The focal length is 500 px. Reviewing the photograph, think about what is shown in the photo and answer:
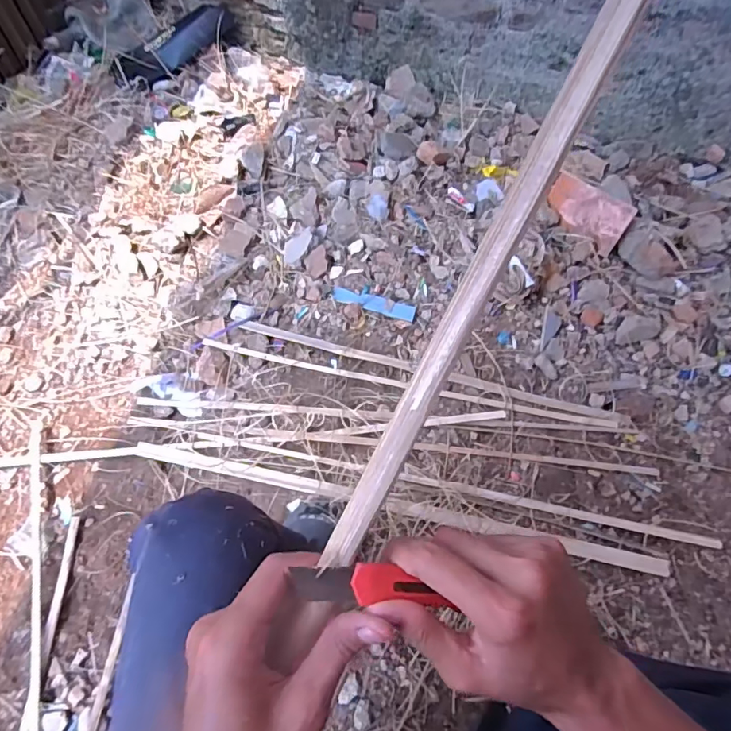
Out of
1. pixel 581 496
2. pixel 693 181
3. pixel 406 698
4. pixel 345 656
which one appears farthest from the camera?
pixel 693 181

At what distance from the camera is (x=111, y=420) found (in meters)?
1.008

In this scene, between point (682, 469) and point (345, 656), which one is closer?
point (345, 656)

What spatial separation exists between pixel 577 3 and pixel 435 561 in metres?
1.423

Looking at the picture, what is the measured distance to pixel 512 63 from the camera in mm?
1331

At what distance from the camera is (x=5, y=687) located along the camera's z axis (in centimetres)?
77.7

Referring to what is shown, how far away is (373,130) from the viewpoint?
1.360 meters

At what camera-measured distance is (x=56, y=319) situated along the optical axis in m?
1.112

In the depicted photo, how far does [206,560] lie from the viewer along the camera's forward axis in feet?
1.219

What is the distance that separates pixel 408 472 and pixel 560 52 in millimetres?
1138

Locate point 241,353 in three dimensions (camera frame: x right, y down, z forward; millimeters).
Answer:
(-256, -24, 1033)

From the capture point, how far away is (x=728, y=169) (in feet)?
4.329

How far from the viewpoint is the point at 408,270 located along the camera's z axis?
1.174 meters

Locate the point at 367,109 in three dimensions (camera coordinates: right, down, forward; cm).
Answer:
(0.6, -71.9, 139.8)

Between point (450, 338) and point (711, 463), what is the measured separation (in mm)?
1002

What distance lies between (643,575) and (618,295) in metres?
0.594

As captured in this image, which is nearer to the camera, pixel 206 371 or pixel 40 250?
pixel 206 371

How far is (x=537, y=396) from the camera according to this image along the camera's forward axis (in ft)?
3.434

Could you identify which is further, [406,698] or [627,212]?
[627,212]

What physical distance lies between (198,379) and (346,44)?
1.059m

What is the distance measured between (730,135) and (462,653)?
1.558 metres

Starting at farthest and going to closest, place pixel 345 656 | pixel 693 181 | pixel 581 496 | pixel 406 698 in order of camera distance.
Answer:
1. pixel 693 181
2. pixel 581 496
3. pixel 406 698
4. pixel 345 656

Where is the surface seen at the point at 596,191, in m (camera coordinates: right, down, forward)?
(0.534, -0.403, 1.152)
